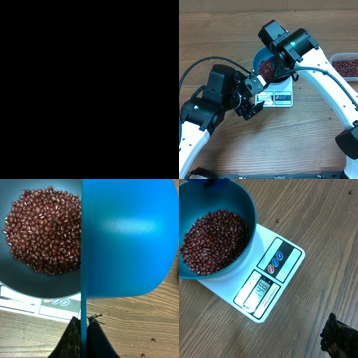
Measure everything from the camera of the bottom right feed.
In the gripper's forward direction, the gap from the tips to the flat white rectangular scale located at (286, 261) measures 19.1 cm.
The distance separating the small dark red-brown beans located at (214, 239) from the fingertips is 20.2 cm.
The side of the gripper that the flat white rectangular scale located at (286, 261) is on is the right.
